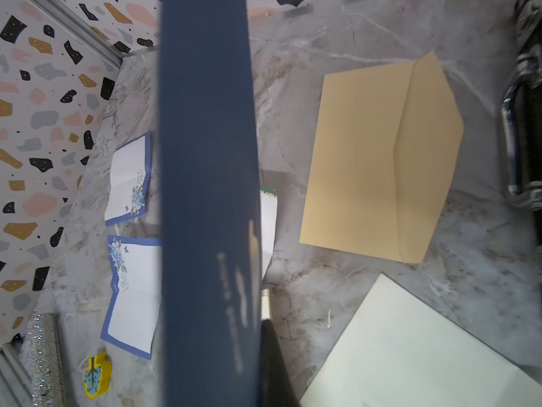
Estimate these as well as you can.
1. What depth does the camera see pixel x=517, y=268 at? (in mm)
Maybe 202 mm.
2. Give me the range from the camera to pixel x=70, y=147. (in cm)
I'd say 57 cm.
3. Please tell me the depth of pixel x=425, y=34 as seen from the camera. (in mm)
It's roughly 280 mm from the lens.
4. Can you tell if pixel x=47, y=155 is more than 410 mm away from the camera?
yes
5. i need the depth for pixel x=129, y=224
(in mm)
Roughly 423 mm.
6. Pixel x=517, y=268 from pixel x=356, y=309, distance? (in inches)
roughly 5 in
